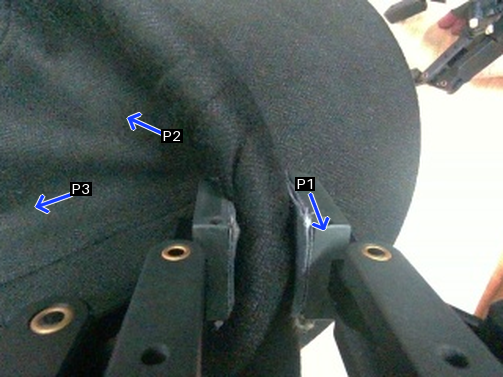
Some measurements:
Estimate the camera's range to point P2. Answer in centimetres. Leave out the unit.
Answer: 14.3
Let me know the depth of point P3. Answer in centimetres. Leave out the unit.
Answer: 13.9
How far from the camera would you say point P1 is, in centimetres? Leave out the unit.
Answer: 7.9
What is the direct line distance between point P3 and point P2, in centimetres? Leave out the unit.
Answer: 5.5
